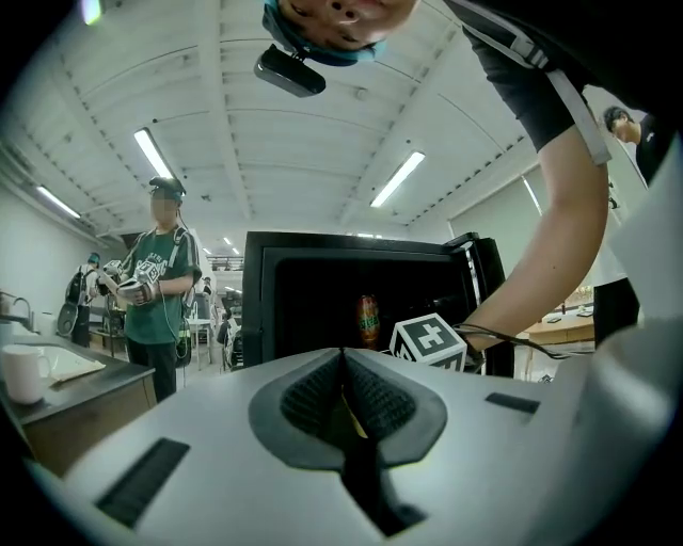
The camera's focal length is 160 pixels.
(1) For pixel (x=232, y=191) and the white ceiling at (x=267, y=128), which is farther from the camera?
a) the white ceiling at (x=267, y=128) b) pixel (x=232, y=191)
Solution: b) pixel (x=232, y=191)
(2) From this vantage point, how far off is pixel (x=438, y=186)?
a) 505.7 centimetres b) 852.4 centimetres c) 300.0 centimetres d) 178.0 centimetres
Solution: c) 300.0 centimetres
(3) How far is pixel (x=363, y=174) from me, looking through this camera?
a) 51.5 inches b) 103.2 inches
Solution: b) 103.2 inches
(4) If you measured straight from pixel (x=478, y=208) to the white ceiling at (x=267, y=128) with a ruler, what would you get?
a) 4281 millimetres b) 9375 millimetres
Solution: a) 4281 millimetres
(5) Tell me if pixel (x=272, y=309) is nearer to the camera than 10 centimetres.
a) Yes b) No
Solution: b) No
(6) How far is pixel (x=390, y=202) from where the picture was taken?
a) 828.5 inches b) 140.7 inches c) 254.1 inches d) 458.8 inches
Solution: b) 140.7 inches
